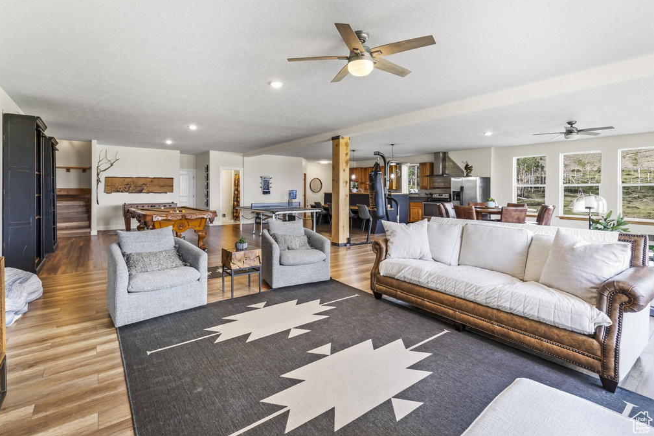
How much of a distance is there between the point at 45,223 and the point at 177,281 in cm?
455

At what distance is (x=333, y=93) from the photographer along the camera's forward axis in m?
4.52

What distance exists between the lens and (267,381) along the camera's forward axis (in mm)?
2109

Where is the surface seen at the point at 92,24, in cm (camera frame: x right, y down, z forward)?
(-188, -155, 264)

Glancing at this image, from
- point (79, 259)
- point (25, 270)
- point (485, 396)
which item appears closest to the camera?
point (485, 396)

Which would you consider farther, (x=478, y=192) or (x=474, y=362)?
(x=478, y=192)

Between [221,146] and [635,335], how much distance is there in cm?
960

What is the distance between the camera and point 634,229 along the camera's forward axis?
7.32 meters

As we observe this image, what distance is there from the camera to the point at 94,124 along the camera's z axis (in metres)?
6.57

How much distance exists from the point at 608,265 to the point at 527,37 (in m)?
1.98

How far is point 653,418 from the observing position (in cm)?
177

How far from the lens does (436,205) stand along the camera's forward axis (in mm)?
9868

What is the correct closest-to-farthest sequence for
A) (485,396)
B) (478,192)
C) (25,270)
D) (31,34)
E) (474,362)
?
(485,396) → (474,362) → (31,34) → (25,270) → (478,192)

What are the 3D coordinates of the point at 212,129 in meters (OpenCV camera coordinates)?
(-2.48, -1.91, 7.15)

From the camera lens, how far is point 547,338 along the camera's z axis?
89.6 inches

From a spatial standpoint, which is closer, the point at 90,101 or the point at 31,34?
the point at 31,34

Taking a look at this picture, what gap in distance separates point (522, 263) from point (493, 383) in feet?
4.23

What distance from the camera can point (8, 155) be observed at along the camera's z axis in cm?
412

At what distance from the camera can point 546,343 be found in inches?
89.7

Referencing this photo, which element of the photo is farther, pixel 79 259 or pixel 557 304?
pixel 79 259

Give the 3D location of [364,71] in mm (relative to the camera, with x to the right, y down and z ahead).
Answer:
(317, -1226, 2762)

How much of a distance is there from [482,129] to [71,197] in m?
10.7

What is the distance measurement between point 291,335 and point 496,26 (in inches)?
120
